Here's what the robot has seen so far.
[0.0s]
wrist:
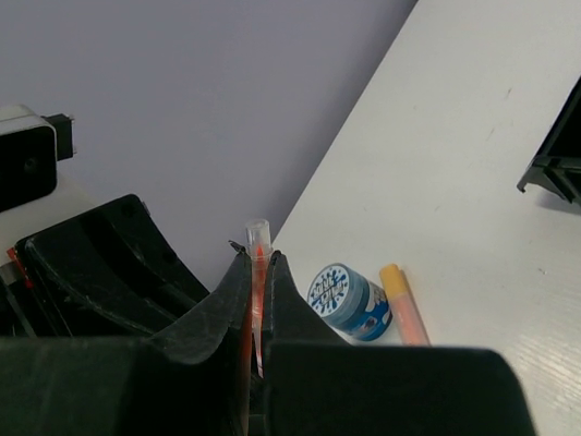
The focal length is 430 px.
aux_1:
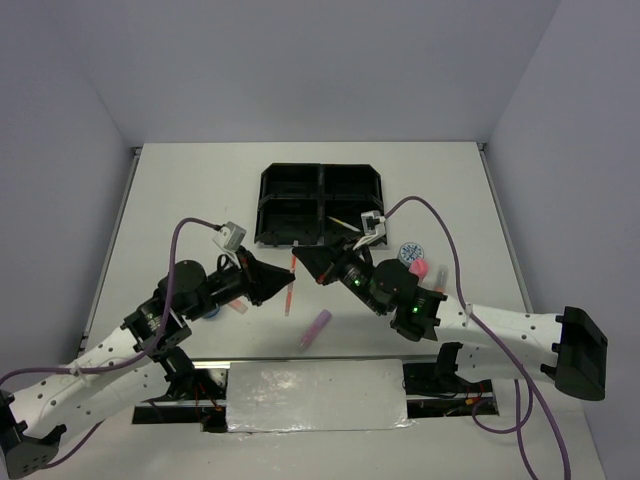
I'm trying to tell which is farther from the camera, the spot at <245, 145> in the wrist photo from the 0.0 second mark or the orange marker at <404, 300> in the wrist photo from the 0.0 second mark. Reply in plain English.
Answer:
The spot at <245, 145> in the wrist photo from the 0.0 second mark, by depth.
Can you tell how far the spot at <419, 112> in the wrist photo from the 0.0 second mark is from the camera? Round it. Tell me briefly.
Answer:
About 60cm from the camera.
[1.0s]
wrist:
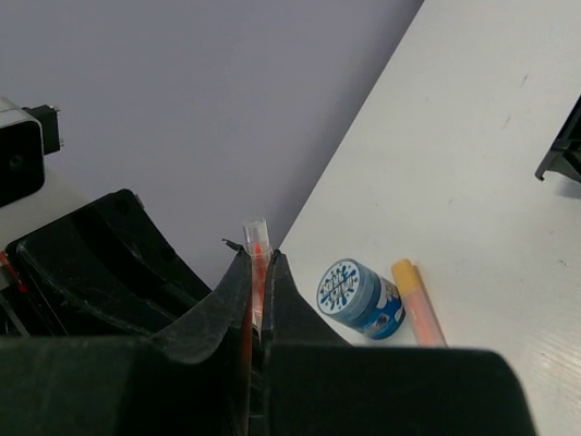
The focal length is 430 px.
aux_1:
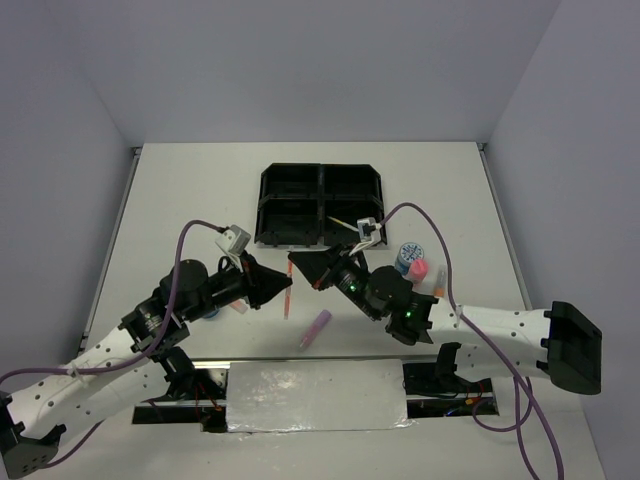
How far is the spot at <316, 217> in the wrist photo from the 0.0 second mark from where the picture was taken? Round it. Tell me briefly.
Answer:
Approximately 67cm.
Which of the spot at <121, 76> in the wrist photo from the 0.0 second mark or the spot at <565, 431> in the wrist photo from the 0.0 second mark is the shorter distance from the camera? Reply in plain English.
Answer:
Looks like the spot at <565, 431> in the wrist photo from the 0.0 second mark.
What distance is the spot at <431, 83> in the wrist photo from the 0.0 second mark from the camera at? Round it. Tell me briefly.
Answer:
Somewhere near 62cm.
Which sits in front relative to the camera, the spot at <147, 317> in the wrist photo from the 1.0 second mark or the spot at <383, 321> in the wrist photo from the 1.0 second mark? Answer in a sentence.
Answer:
The spot at <147, 317> in the wrist photo from the 1.0 second mark is closer.
